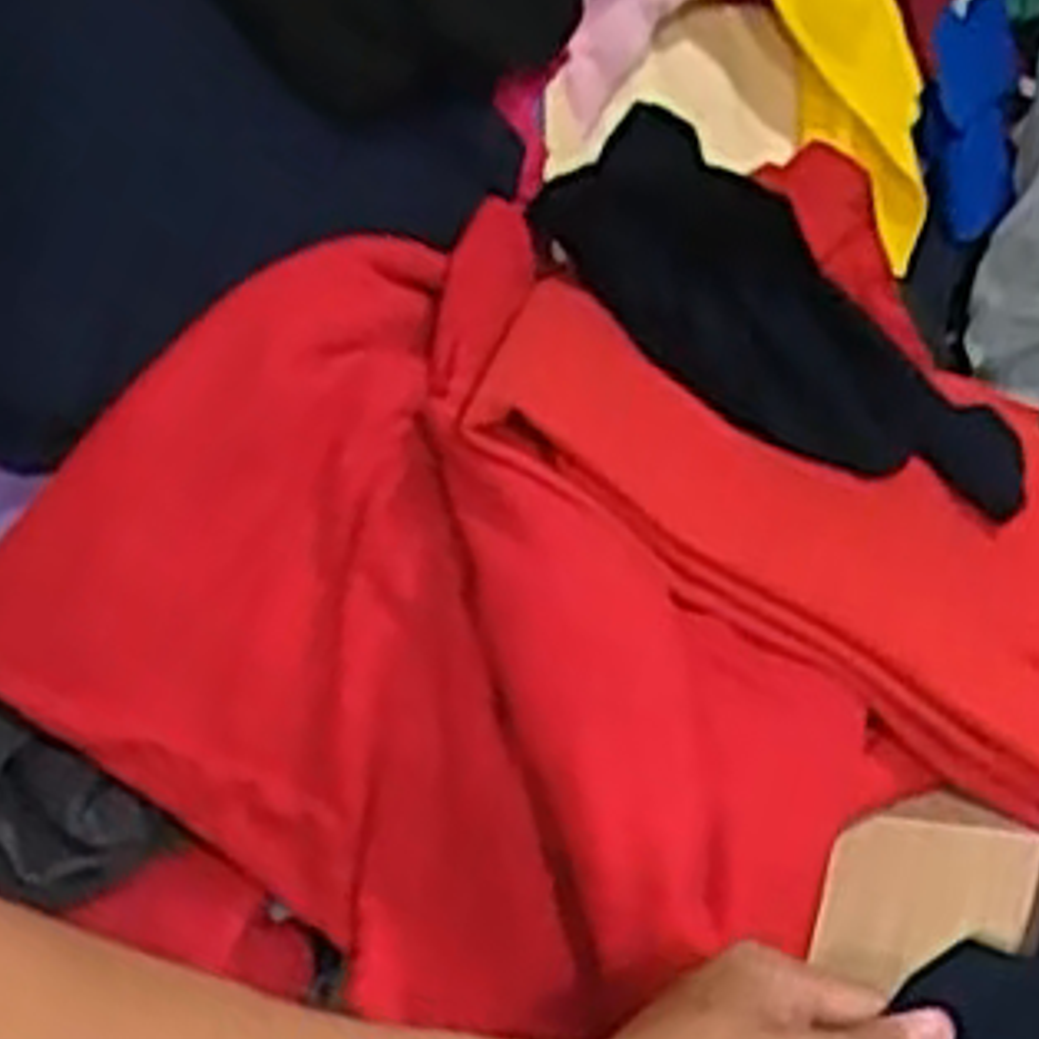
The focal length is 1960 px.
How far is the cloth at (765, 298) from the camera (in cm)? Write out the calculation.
Endpoints: (619, 124), (1008, 519)
Actual size ~ 29.1 cm
Size in pixels = sqrt((1008 - 619)**2 + (519 - 124)**2) = 554 px
Distance from the camera = focal length * actual size / size in pixels = 1960 * 29.1 / 554 = 103.0 cm
